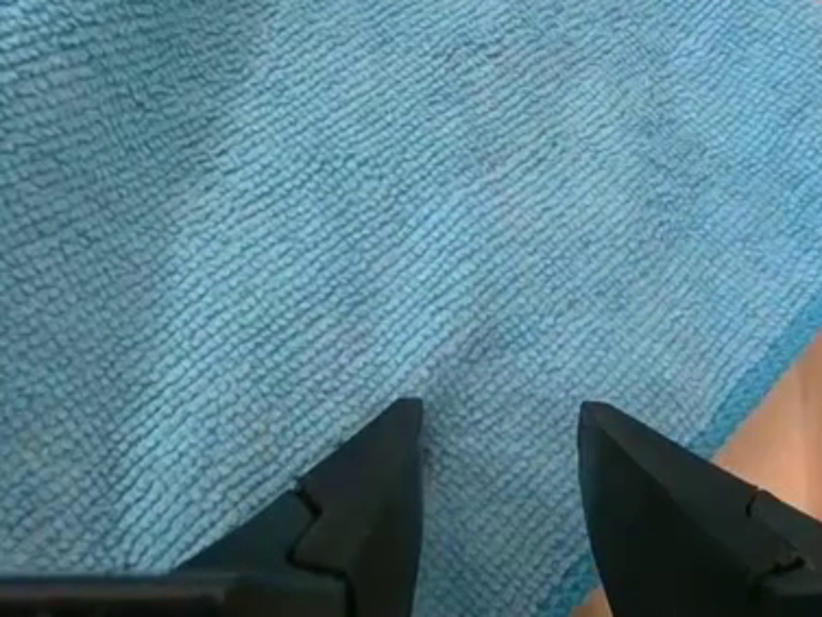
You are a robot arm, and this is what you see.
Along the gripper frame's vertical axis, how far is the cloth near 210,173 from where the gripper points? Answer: up 0.037 m
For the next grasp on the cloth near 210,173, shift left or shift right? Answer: left
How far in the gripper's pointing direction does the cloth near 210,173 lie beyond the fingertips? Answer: ~0.021 m
